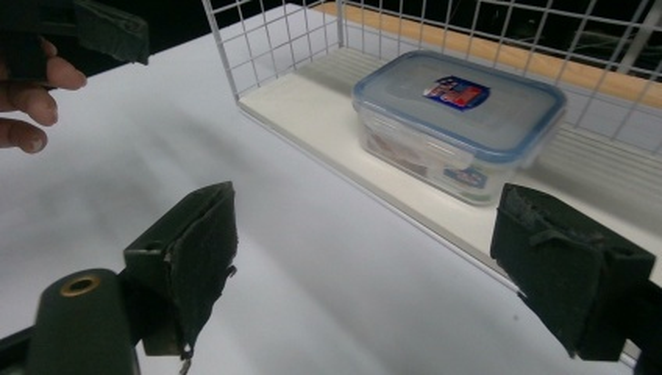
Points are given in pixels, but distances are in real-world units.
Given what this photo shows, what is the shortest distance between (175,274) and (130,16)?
0.608 ft

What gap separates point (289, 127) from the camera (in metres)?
0.305

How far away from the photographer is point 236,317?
7.77 inches

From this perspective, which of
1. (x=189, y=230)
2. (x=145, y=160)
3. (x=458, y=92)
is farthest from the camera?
(x=145, y=160)

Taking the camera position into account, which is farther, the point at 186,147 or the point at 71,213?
the point at 186,147

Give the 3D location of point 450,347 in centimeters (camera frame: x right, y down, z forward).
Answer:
(6.3, 8.4, 17.7)

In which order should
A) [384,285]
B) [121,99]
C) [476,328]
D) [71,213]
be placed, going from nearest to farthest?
[476,328]
[384,285]
[71,213]
[121,99]

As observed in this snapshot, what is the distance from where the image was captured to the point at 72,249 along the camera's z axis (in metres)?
0.243

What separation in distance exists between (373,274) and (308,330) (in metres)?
0.052

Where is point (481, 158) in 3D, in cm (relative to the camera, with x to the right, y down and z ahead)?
(8.4, -1.6, 18.9)

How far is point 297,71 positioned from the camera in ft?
1.240

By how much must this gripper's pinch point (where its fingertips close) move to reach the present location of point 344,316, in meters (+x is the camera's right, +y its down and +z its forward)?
(-0.001, 0.067, 0.080)

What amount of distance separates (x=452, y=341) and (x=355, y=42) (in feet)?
1.181

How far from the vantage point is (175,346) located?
67 mm

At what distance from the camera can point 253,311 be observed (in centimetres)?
19.9

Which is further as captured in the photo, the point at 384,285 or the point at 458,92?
the point at 458,92

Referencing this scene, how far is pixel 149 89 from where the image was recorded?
0.408 metres

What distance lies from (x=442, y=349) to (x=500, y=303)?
44mm

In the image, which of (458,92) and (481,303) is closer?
(481,303)

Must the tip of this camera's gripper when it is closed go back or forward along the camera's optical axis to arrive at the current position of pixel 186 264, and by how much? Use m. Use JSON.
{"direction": "back", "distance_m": 0.045}

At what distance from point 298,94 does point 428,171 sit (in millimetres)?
170

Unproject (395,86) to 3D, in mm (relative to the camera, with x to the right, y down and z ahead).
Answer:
(46, -71, 240)

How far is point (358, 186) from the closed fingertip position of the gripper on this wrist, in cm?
15.3

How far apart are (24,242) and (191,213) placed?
26.5 centimetres

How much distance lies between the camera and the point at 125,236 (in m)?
0.247

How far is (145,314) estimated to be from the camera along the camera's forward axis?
6.5 centimetres

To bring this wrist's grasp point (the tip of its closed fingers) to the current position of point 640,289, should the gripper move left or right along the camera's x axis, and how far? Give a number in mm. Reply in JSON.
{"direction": "right", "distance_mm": 49}
